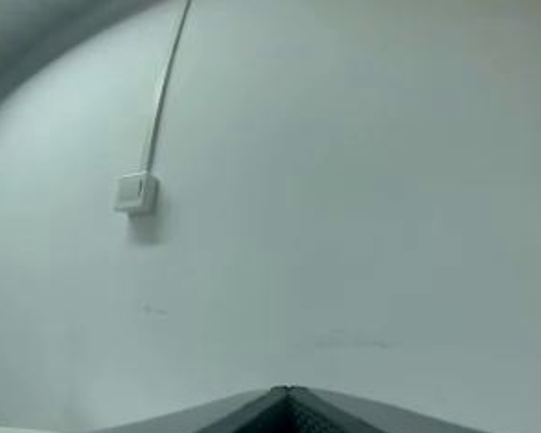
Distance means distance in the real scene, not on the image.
The distance separating the spot at pixel column 157, row 152 and the spot at pixel column 164, row 222 is roughly 20.3 centimetres.
Along the camera's viewing axis, the spot at pixel column 116, row 58 is 95.4 centimetres out.
Of the spot at pixel column 414, row 139 and the spot at pixel column 418, row 314, the camera is closer to the spot at pixel column 418, row 314.
